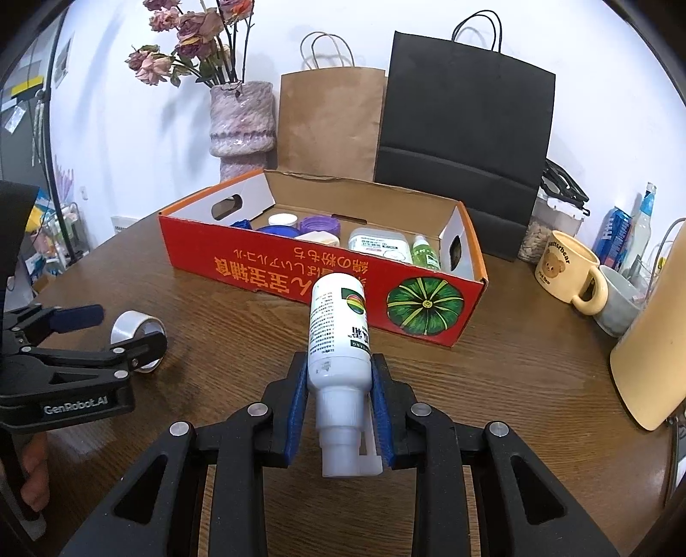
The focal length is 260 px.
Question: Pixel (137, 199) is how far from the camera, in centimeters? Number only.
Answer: 71.9

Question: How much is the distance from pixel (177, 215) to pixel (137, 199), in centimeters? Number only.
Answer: 76.5

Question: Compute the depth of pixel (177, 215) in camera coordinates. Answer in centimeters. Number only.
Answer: 25.5

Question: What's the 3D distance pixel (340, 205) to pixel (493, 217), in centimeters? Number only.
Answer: 23.8

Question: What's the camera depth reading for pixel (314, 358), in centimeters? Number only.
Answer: 10.5

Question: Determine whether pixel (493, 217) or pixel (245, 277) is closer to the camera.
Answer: pixel (245, 277)

